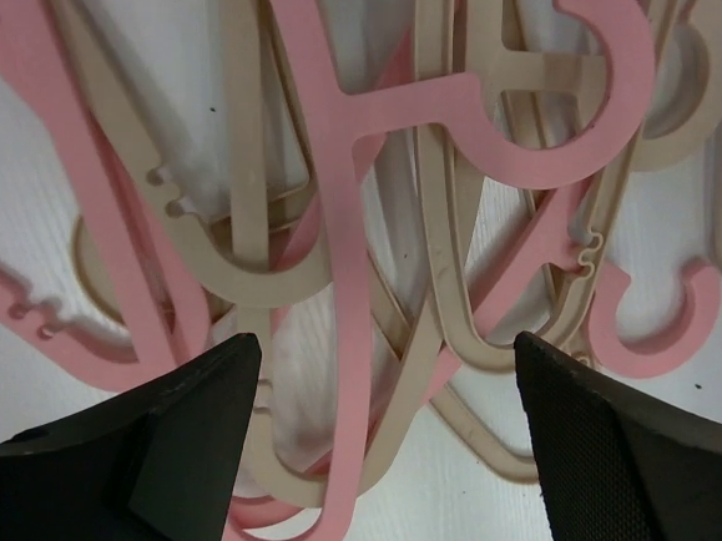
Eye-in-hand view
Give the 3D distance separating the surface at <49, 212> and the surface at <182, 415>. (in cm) 17.0
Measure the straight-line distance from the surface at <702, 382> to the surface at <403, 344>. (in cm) 19.4
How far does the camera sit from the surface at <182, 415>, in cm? 9.6
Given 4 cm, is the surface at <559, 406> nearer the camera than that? No.
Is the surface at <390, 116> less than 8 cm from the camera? No.
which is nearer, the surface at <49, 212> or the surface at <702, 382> surface at <49, 212>
